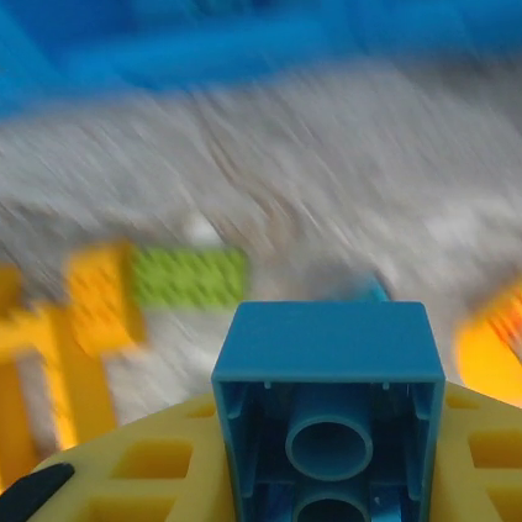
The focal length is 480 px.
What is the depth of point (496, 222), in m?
0.226
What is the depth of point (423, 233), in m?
0.235
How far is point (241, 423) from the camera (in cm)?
7.1
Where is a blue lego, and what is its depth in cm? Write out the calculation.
Position in the image: (328, 386)
Opposite edges: (219, 411), (439, 411)
Size in pixels = 439 - 219 = 220 px
Real size ≈ 3.0 cm
Distance from the camera = focal length * real size / size in pixels = 480 * 3.0 / 220 = 6.5 cm
